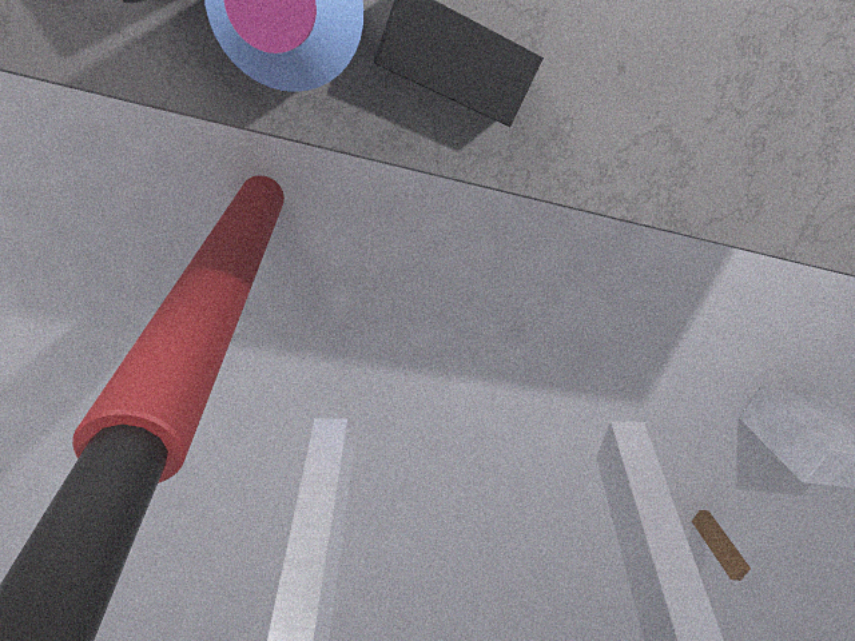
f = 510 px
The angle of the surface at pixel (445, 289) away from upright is 90 deg.
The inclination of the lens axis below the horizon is 59 deg.
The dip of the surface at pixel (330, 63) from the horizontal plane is 59 deg.
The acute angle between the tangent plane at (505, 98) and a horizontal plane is 0 deg.
